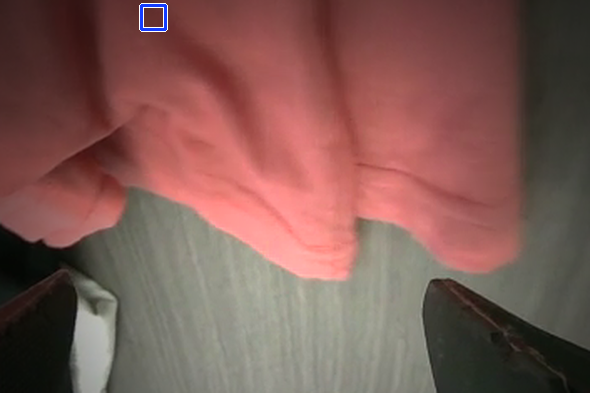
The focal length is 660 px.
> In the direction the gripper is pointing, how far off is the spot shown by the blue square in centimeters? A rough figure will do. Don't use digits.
Five centimetres
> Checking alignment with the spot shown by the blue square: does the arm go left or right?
Left
